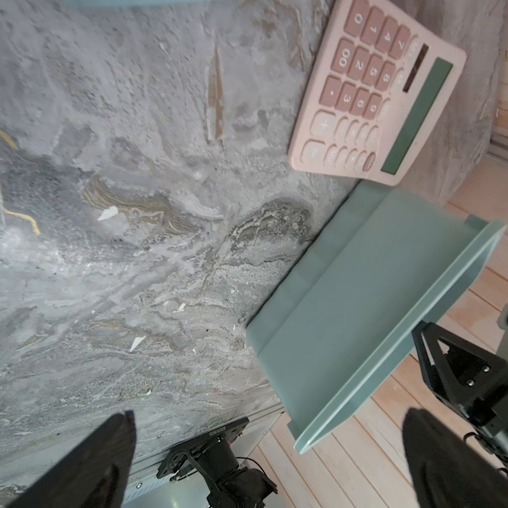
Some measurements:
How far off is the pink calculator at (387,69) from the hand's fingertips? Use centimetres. 25.0
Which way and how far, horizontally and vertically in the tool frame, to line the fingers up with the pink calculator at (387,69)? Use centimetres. right by 9.4; up by 11.2
